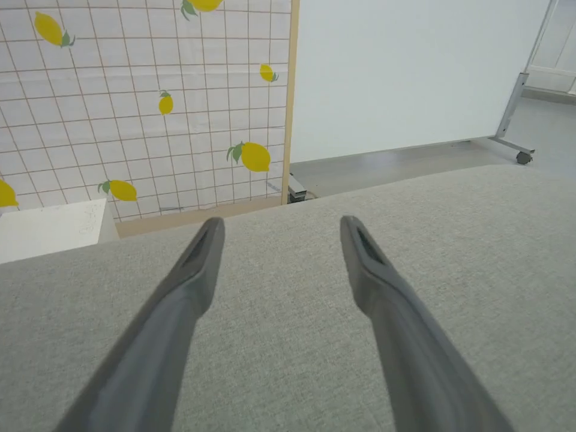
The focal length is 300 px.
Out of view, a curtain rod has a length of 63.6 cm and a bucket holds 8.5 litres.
Prompt: How far back from the lens is the plain white board seen at [416, 72]? In centimetres, please. Roughly is fine.
Response: 105 cm.

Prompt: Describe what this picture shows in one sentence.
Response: Two dark gripper fingers reach out over a speckled grey surface, with a lemon-decorated grid panel, a white block-like object and a large white board on a wheeled stand beyond.

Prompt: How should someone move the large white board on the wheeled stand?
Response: Hold its frame firmly and roll it slowly on its casters, checking that the way is clear.

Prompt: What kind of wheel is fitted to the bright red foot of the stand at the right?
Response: The stand's foot isn't red but grey, and it has a dark caster wheel.

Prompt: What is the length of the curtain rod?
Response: The curtain rod is 63.6 cm long.

